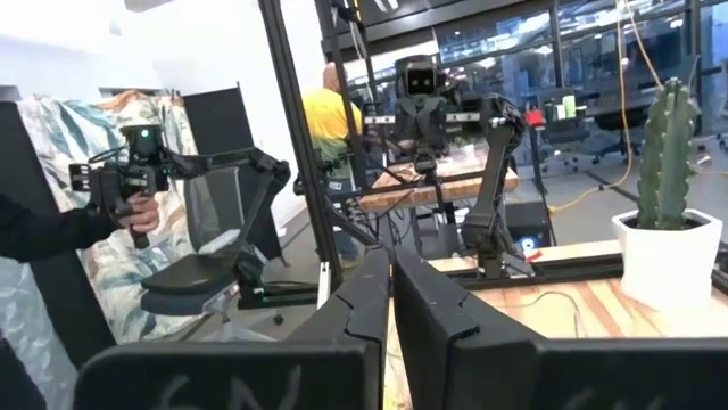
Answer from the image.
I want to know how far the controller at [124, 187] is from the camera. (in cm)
67cm
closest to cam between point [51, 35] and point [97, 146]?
point [97, 146]
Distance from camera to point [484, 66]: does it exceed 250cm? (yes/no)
yes
